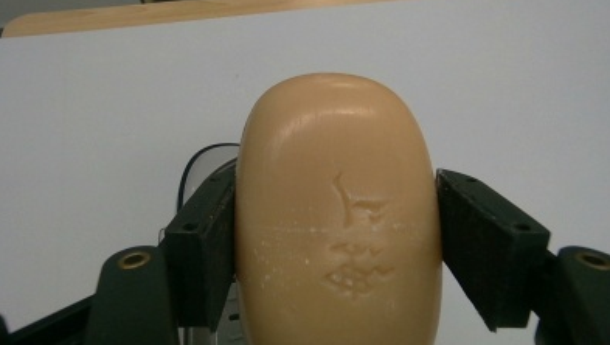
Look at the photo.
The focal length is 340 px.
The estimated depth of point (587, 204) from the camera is 23 cm.
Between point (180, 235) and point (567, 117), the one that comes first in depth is point (180, 235).
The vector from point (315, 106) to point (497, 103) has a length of 25 cm.
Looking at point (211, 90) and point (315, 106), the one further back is point (211, 90).
